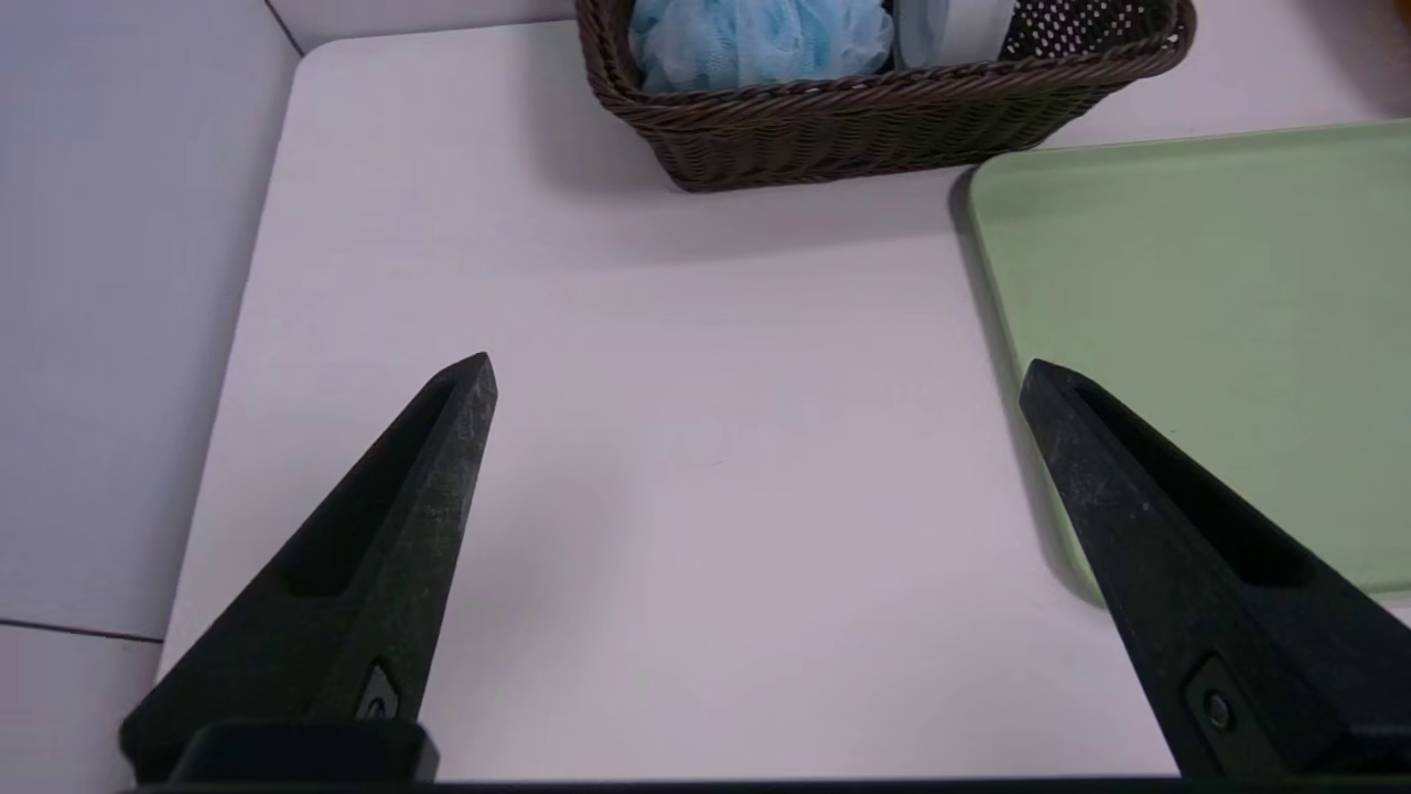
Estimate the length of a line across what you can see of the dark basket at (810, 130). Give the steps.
Actual span ≈ 26.0 cm
Opposite edges: (596, 95), (1106, 95)
Apparent span = 1106 − 596 = 510 px
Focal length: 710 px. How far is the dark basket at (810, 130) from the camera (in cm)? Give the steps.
Depth = focal length × actual span / apparent span = 710 × 26.0 / 510 = 36.2 cm
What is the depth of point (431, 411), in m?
0.10
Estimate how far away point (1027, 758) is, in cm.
29.6
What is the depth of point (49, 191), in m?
0.30
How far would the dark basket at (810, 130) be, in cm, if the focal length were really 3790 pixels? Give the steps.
Depth = focal length × actual span / apparent span = 3790 × 26.0 / 510 = 193.2 cm
